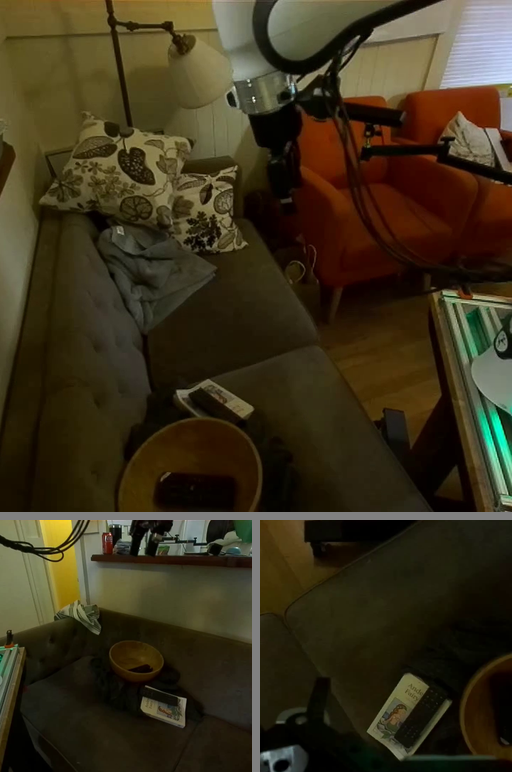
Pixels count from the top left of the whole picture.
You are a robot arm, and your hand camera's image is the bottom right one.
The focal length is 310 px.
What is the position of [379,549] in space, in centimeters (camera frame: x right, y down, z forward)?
(-1.8, -24.3, 79.1)

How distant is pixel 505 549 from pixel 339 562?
0.65 meters

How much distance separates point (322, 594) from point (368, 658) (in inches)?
7.93

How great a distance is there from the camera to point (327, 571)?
1.23 m

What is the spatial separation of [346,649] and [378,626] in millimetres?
101

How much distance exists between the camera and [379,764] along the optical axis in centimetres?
8.5

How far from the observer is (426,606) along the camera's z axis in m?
0.79

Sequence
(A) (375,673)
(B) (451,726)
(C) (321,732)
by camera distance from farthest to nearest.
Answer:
(A) (375,673) > (B) (451,726) > (C) (321,732)

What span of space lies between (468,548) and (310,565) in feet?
2.19

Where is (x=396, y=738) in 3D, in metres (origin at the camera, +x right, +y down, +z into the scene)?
(0.024, 0.226, 0.765)

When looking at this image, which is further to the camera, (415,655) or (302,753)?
(415,655)

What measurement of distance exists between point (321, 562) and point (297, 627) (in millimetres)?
517

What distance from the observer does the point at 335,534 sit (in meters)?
1.08

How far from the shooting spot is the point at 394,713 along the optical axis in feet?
2.52

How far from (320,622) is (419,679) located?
28.7cm

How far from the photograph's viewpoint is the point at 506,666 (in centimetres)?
70.7

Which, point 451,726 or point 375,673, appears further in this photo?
point 375,673

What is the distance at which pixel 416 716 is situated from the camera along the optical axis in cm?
74.1

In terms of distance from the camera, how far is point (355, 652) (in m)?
0.79

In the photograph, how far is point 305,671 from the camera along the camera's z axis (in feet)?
2.63

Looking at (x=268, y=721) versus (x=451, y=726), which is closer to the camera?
(x=451, y=726)

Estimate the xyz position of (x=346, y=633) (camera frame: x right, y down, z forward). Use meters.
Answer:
(-0.101, -0.031, 0.788)

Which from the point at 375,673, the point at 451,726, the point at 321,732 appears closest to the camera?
the point at 321,732
